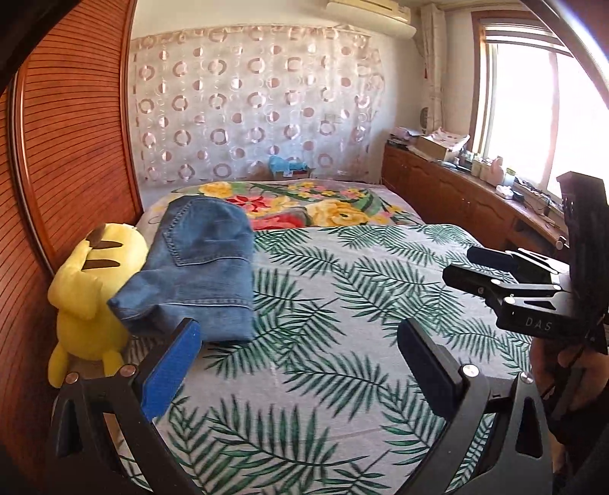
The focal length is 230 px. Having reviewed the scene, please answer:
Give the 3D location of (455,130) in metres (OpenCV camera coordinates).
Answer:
(1.363, -1.095, 1.494)

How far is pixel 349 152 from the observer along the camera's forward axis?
1980mm

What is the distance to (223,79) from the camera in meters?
1.40

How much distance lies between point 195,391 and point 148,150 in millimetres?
2069

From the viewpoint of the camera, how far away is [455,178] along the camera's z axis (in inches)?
50.94

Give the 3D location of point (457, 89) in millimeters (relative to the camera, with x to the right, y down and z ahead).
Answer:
(1370, -1443, 1296)

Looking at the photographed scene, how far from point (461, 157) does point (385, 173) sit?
2.661 ft

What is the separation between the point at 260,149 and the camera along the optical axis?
6.038ft

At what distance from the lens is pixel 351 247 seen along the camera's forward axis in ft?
1.29

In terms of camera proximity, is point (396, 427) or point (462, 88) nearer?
point (396, 427)

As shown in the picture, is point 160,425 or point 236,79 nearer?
point 160,425

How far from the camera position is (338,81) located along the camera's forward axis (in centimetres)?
158.6

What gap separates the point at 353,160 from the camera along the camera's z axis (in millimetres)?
2025

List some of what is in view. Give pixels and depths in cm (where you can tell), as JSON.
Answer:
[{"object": "yellow plush toy", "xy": [91, 293]}, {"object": "jeans", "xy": [198, 267], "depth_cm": 26.8}]

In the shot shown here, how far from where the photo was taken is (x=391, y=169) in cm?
200.5

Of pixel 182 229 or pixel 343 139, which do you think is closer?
pixel 182 229

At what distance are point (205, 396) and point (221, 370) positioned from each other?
3.3 centimetres

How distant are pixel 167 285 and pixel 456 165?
194.3 centimetres
